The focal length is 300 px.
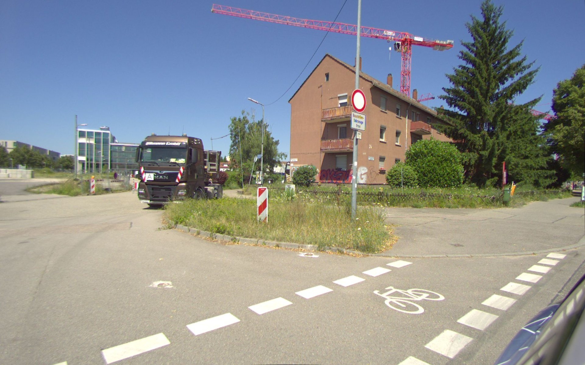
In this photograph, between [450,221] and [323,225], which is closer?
[323,225]

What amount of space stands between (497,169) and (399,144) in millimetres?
8596

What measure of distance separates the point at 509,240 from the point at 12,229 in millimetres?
13198

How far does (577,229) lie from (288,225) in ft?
26.5

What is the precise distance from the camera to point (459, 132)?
30516mm

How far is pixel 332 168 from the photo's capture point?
28.3 meters

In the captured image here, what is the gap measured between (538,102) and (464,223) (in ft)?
86.9

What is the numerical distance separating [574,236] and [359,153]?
62.7 feet

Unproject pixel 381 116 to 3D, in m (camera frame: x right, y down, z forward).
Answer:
(8.50, -5.54, 27.82)

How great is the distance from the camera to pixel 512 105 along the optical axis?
26762 millimetres

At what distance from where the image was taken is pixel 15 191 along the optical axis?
23.2 metres

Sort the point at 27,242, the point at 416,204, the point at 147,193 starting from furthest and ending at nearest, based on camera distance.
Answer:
the point at 416,204 → the point at 147,193 → the point at 27,242

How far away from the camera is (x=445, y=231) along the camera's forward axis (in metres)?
7.96

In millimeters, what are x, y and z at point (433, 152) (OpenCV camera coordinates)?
(12374, -2165, 25923)

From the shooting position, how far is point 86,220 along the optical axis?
10426 mm

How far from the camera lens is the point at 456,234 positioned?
25.3 ft

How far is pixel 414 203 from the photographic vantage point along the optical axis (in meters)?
15.1

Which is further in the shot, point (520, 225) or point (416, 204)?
point (416, 204)

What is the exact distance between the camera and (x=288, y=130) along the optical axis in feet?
106

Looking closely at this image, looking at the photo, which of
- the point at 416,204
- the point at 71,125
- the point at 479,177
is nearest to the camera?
the point at 416,204

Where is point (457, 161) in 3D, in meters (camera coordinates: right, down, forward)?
(14.49, -1.46, 25.88)

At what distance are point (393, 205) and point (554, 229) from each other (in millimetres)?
7563

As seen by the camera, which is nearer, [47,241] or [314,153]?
[47,241]
